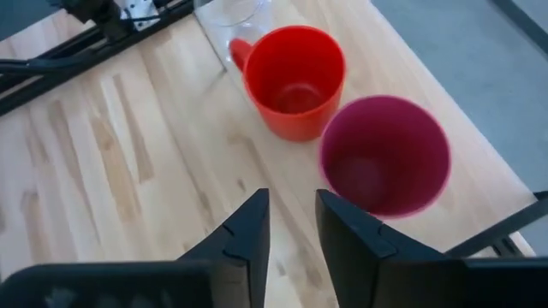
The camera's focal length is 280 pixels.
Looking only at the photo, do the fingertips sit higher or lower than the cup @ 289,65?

lower

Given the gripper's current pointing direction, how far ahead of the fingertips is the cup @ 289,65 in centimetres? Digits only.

19.6

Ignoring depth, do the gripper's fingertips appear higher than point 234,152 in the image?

no

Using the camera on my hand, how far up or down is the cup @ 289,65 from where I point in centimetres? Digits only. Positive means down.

-4.1

